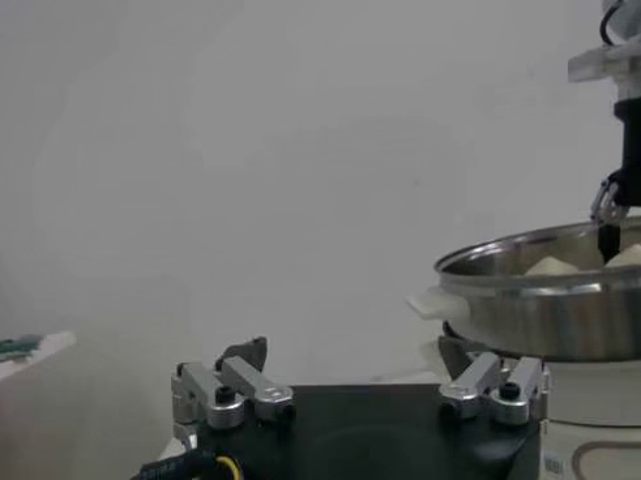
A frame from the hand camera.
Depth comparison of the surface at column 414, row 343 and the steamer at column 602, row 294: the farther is the surface at column 414, row 343.
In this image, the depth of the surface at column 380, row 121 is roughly 71.8 centimetres.
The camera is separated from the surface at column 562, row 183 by 72.2 centimetres.
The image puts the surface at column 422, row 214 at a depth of 72.8 centimetres.
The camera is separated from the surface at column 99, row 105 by 71.7 centimetres.
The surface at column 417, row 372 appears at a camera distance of 73.7 centimetres.
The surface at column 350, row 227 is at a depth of 73.0 centimetres.
